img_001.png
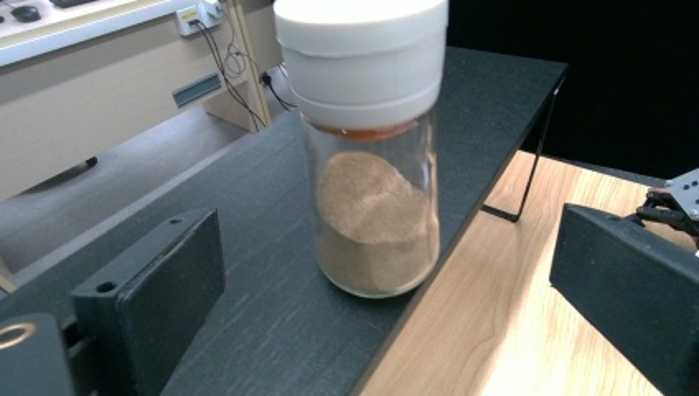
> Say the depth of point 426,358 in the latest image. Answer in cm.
36.7 cm
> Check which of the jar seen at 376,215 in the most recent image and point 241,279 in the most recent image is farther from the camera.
point 241,279 in the most recent image
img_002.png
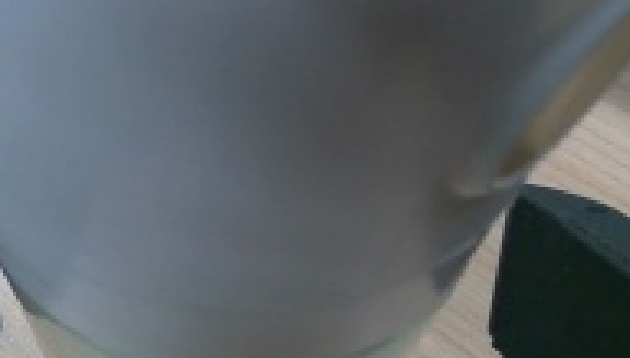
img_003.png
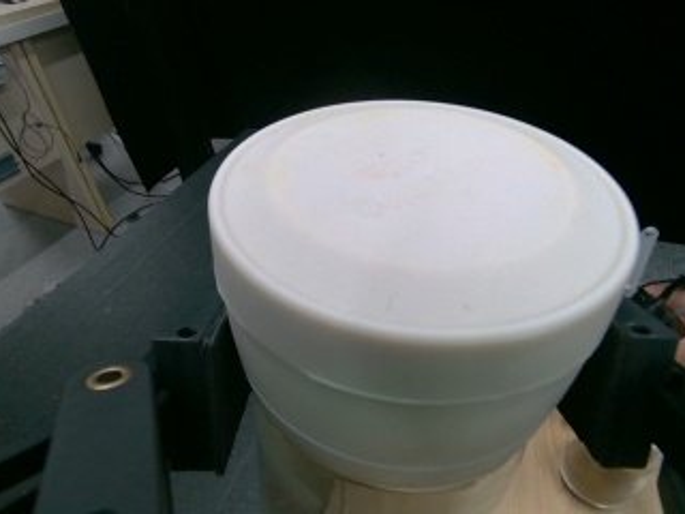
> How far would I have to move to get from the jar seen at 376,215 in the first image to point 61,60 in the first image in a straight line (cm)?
134.2 cm
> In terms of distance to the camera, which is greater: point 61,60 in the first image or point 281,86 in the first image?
point 281,86 in the first image
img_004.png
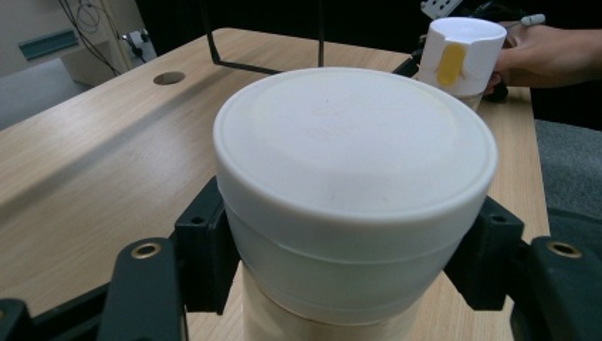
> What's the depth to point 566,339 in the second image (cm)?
9.0 cm
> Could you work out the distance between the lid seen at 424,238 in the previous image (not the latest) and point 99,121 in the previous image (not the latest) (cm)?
171.7 cm
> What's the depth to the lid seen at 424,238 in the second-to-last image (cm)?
6.4 cm
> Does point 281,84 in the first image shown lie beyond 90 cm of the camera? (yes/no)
yes
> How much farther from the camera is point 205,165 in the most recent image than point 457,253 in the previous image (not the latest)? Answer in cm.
28.1 cm
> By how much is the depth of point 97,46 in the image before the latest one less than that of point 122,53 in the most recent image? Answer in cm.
28.6 cm
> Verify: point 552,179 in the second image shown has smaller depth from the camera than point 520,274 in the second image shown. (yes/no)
no
